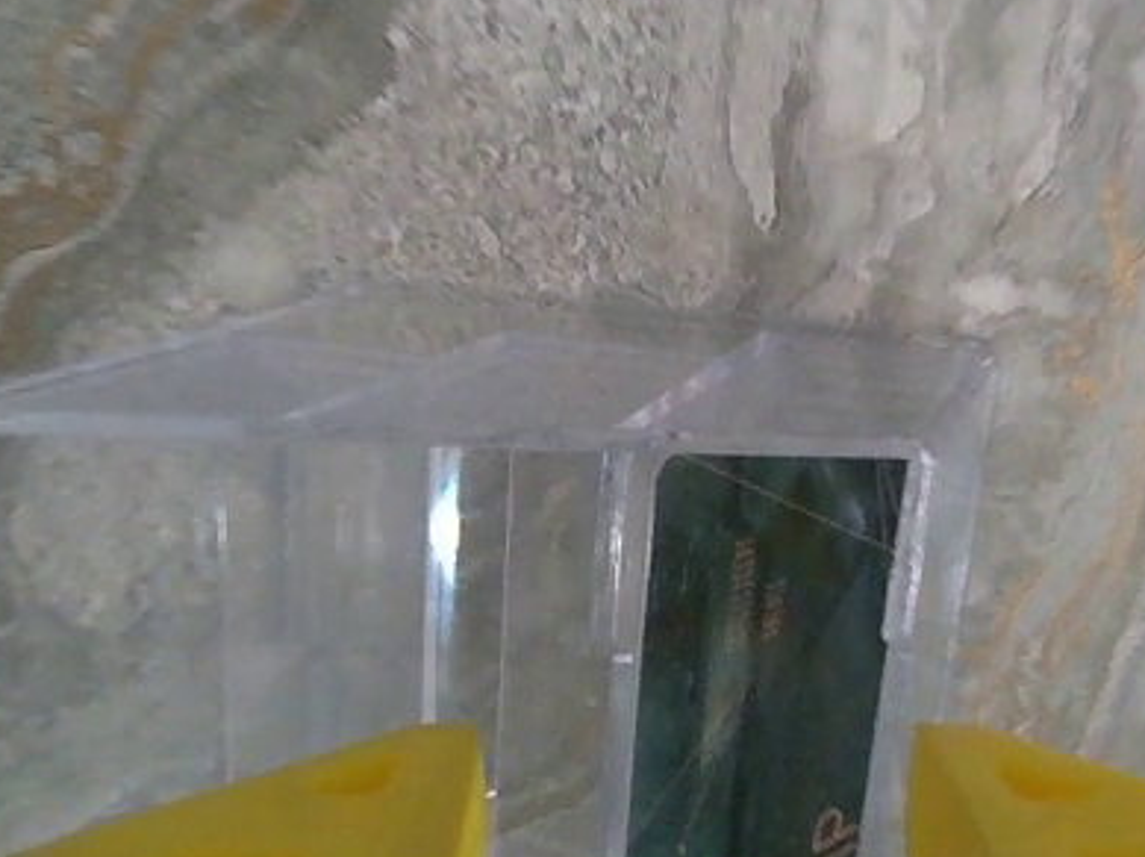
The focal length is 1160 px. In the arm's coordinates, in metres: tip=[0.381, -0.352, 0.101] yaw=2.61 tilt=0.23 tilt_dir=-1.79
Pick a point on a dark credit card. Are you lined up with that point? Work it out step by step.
Dark credit card: at (772, 546)
Where the gripper would land: (720, 585)
Error right in the image ≈ 0.006 m
Error up in the image ≈ 0.002 m
Image right, in the arm's axes = (cos(yaw), sin(yaw)) = (cos(2.61), sin(2.61)) = (-0.862, 0.507)
Image up, in the arm's axes = (-sin(yaw), cos(yaw)) = (-0.507, -0.862)
Move = error right × image right + error up × image up = 0.006 × (-0.862, 0.507) + 0.002 × (-0.507, -0.862) = (-0.006, 0.001) m
Target = tip + move = (0.381, -0.352) + (-0.006, 0.001) = (0.375, -0.351) m
Distance to move = √((-0.006)² + 0.001²) = 0.006 m
Lined up (within 0.02 m)? 0.006 < 0.02, so yes
